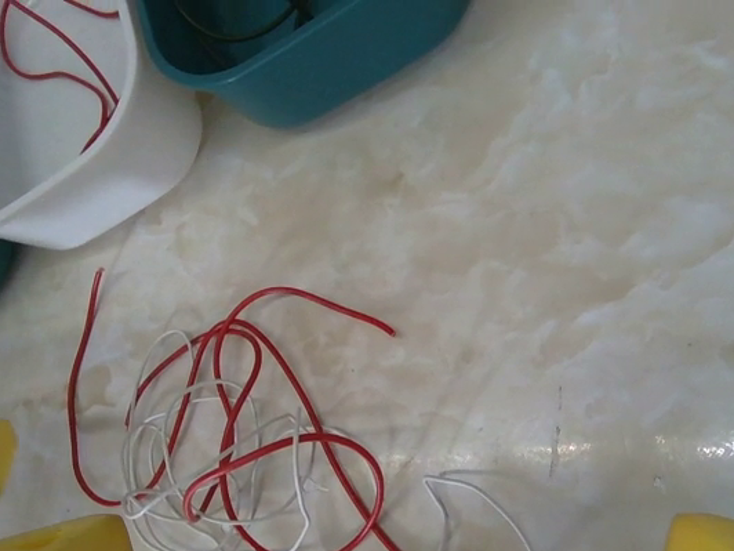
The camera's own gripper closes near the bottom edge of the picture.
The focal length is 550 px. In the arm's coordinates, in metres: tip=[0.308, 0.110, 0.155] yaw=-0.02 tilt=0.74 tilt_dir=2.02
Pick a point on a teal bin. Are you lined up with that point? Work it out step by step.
Teal bin: at (329, 51)
Going straight down, the gripper lands at: (528, 484)
Offset right in the picture ≈ -0.068 m
Offset up in the picture ≈ 0.185 m
Picture right, in the arm's axes = (cos(yaw), sin(yaw)) = (cos(-0.02), sin(-0.02)) = (1.000, -0.020)
Picture up, in the arm's axes = (-sin(yaw), cos(yaw)) = (0.020, 1.000)
Move = offset right × picture right + offset up × picture up = -0.068 × (1.000, -0.020) + 0.185 × (0.020, 1.000) = (-0.064, 0.186) m
Goal = tip + move = (0.308, 0.110) + (-0.064, 0.186) = (0.244, 0.296) m
Distance to move = √((-0.064)² + 0.186²) = 0.197 m
Lined up (within 0.02 m)? 0.197 ≥ 0.02, so no
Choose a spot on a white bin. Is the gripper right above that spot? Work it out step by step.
White bin: at (37, 192)
Going straight down, the gripper lands at: (528, 484)
Offset right in the picture ≈ -0.221 m
Offset up in the picture ≈ 0.140 m
Picture right, in the arm's axes = (cos(yaw), sin(yaw)) = (cos(-0.02), sin(-0.02)) = (1.000, -0.020)
Picture up, in the arm's axes = (-sin(yaw), cos(yaw)) = (0.020, 1.000)
Move = offset right × picture right + offset up × picture up = -0.221 × (1.000, -0.020) + 0.140 × (0.020, 1.000) = (-0.218, 0.144) m
Goal = tip + move = (0.308, 0.110) + (-0.218, 0.144) = (0.090, 0.254) m
Distance to move = √((-0.218)² + 0.144²) = 0.261 m
Lined up (within 0.02 m)? 0.261 ≥ 0.02, so no
